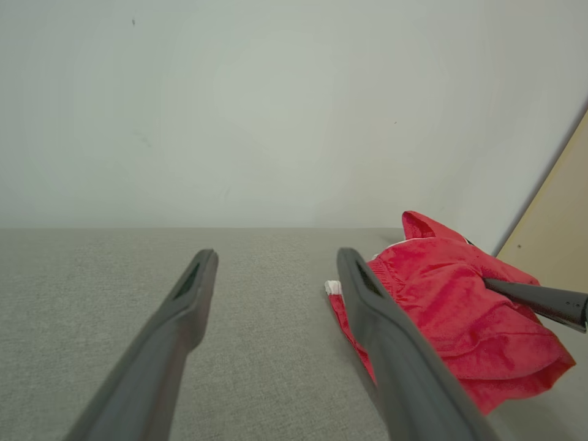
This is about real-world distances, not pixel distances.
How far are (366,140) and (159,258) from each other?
21.66 inches

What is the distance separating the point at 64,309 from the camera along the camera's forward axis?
0.220 m

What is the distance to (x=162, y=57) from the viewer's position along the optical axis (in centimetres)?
43.3

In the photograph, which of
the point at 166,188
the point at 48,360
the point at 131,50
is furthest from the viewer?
the point at 166,188

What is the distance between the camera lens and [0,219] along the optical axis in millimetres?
415

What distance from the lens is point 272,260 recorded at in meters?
0.357

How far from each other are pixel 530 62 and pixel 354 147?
22.75 inches

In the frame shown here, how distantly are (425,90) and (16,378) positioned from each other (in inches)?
32.73

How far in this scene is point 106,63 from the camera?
0.399 metres

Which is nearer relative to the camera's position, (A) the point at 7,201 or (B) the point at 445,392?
(B) the point at 445,392

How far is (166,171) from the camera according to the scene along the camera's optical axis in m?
0.516

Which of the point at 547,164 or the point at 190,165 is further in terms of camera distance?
the point at 547,164

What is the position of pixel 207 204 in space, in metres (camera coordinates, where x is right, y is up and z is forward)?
(-0.172, 0.032, 0.588)

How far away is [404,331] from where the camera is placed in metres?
0.072

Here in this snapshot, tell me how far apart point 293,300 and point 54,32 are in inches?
17.95

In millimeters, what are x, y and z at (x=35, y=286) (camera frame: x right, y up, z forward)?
(-217, -56, 233)

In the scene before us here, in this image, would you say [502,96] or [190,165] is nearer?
[190,165]

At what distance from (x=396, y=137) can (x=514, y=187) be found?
60.8 cm

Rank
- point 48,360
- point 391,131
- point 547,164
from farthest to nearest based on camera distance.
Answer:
1. point 547,164
2. point 391,131
3. point 48,360

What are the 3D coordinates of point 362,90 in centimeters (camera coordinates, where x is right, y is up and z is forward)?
(14.4, 27.4, 64.1)

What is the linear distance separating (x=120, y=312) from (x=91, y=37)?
15.07 inches

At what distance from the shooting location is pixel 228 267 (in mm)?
324

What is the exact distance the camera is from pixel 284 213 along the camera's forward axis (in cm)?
69.2
